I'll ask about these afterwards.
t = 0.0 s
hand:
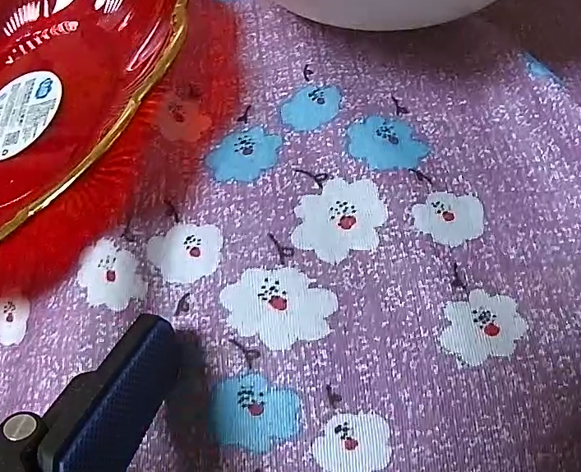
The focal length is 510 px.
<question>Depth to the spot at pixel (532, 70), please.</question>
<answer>~14.2 centimetres.</answer>
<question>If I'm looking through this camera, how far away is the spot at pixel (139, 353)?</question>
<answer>~10.0 centimetres.</answer>
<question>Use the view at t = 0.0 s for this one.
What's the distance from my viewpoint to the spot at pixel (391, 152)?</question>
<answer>~13.7 centimetres.</answer>
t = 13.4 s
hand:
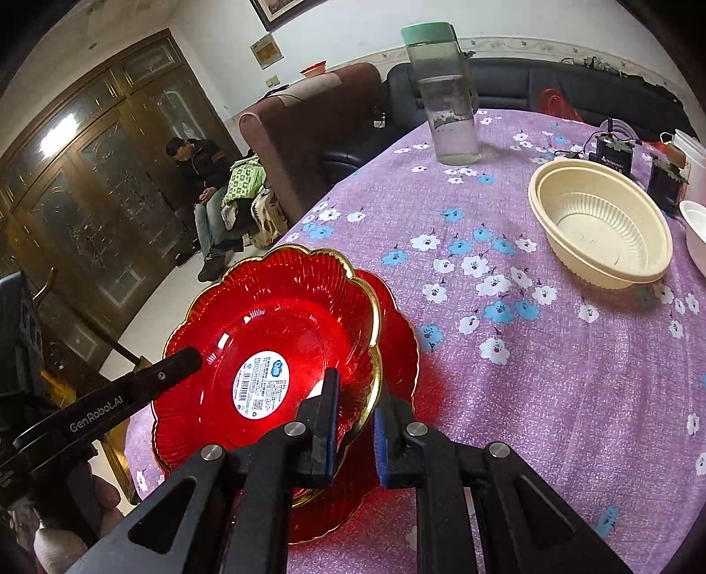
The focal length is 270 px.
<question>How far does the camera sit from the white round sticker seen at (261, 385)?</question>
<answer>~15.0 centimetres.</answer>
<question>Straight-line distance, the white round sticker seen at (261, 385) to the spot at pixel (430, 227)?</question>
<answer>~21.0 centimetres.</answer>
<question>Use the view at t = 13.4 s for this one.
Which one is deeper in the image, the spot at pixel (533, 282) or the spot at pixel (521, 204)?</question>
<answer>The spot at pixel (521, 204).</answer>
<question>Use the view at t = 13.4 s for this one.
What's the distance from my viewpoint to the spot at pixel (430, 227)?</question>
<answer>~25.4 centimetres.</answer>
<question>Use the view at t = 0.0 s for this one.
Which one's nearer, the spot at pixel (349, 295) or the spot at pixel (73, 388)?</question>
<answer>The spot at pixel (73, 388).</answer>
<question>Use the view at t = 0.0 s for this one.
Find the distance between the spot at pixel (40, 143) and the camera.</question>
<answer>~16.3 centimetres.</answer>
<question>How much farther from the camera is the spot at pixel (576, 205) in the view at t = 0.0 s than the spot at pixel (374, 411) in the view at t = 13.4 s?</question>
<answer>2.7 centimetres.</answer>
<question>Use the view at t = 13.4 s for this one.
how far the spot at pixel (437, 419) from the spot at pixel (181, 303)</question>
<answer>~229.3 centimetres.</answer>
